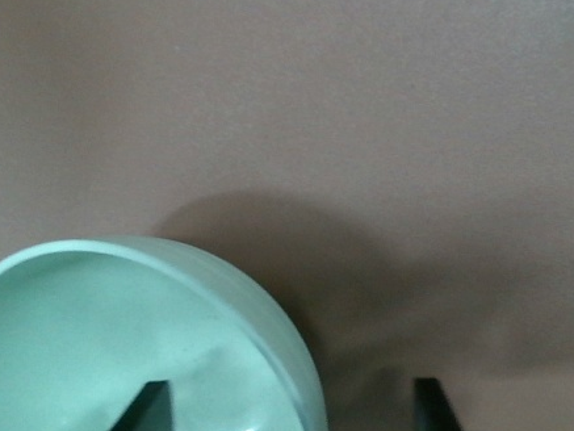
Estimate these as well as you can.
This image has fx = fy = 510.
Are the camera and pixel (x=436, y=351) separated by more than 2.9 inches? Yes or no?
=> Yes
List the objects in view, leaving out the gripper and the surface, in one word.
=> Bowl
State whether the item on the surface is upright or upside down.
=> Upright
Looking at this photo, would you say pixel (x=135, y=291) is nearer to the camera than pixel (x=498, y=44)? Yes or no?
=> No
In this photo, does the green bowl @ (x=103, y=365) lie less than 10 inches from the point the shot was taken from? Yes or no?
=> Yes
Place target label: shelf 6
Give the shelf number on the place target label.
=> Shelf 6
Can you tell me whether pixel (x=512, y=70) or pixel (x=293, y=222) is closer to the camera?
=> Of pixel (x=512, y=70) and pixel (x=293, y=222), nearest the camera position is pixel (x=512, y=70).
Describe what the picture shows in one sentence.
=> A pale green bowl, partly out of frame, sits on a plain brownish surface with dark gripper tips at the bottom edge.
